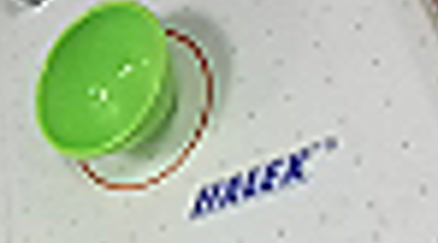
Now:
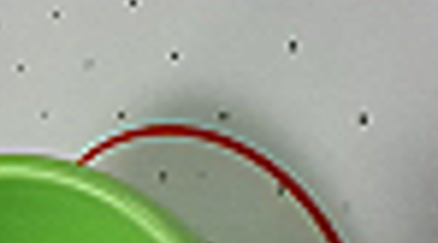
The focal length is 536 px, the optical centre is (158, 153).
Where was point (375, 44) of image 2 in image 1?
[247, 26]
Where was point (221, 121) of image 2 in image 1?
[193, 36]
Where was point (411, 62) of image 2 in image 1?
[253, 35]
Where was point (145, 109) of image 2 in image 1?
[168, 23]
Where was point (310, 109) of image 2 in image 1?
[221, 41]
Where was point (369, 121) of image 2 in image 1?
[235, 49]
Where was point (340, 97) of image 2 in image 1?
[231, 39]
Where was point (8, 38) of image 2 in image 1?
out of view
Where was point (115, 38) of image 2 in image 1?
out of view
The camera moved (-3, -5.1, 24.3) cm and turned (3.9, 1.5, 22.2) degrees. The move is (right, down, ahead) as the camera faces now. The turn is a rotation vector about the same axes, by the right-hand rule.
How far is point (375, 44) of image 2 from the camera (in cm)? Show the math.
Match in image 1: (247, 26)
Lens distortion: small
With the camera's turn undone = (247, 26) rotated by (-3.9, -1.5, -22.2) degrees = (185, 42)
Shift in x = 185 − 375 = -190 px
Pixels from centre = 185 − 158 = 27 px
Depth = (focal length × move right − pixels from centre × move ahead) / shift = (536 × (-3) − 27 × 24.3) / (-190) = (-1608 − 656.1) / (-190) = -2264.1 / (-190) = 11.9 cm
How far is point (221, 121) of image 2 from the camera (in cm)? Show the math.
Match in image 1: (193, 36)
Lens distortion: small
With the camera's turn undone = (193, 36) rotated by (-3.9, -1.5, -22.2) degrees = (140, 71)
Shift in x = 140 − 221 = -81 px
Pixels from centre = 140 − 158 = -18 px
Depth = (focal length × move right − pixels from centre × move ahead) / shift = (536 × (-3) − (-18) × 24.3) / (-81) = (-1608 − (-437.4)) / (-81) = -1170.6 / (-81) = 14.5 cm
